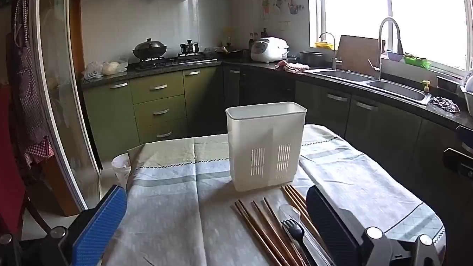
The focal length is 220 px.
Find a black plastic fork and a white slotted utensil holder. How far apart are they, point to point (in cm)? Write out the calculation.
Black plastic fork: pixel (304, 252), depth ≈ 26.7 cm
White slotted utensil holder: pixel (265, 145), depth ≈ 38.2 cm
Offset across the image ≈ 16.2 cm
Depth offset = 38.2 − 26.7 = 11.5 cm
Total distance = √(offset across the image² + depth offset²) = √(16.2² + 11.5²) = 19.9 cm
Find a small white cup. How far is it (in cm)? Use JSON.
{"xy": [121, 169], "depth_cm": 146.9}
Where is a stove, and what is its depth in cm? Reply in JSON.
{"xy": [168, 62], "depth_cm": 197.2}
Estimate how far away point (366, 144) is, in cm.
91.2
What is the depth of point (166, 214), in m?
0.37
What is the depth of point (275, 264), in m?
0.26
